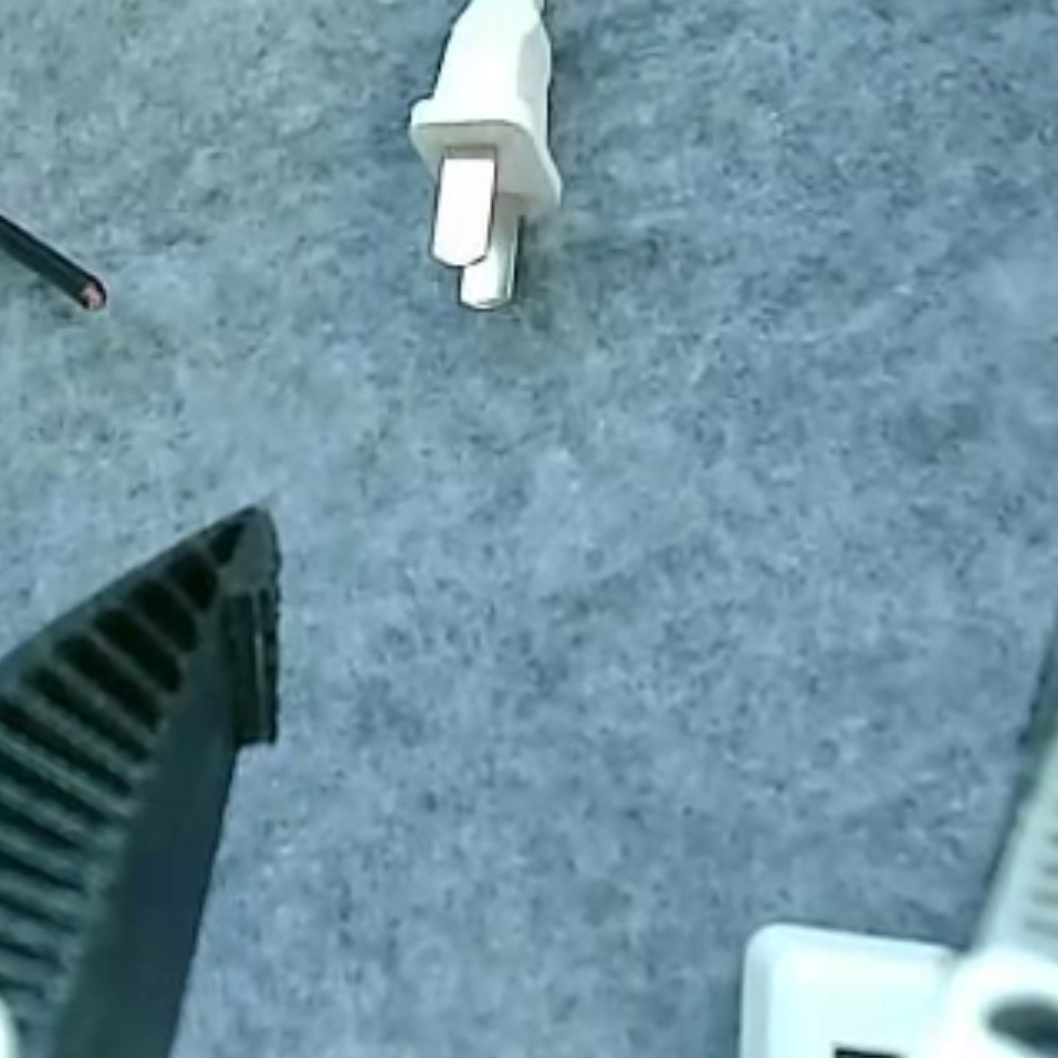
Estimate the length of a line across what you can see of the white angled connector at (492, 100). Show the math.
True span ≈ 1.6 cm
Edges: (418, 105), (544, 98)
Span in the image = √((544 − 418)² + (105 − 98)²) = 126 px
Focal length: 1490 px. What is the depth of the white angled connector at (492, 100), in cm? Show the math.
Depth = focal length × true span / span in the image = 1490 × 1.6 / 126 = 18.9 cm
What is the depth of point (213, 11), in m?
0.207
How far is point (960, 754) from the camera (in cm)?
16.0
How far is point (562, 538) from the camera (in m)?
0.176
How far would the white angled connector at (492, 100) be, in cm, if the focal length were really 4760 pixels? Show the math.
Depth = focal length × true span / span in the image = 4760 × 1.6 / 126 = 60.4 cm
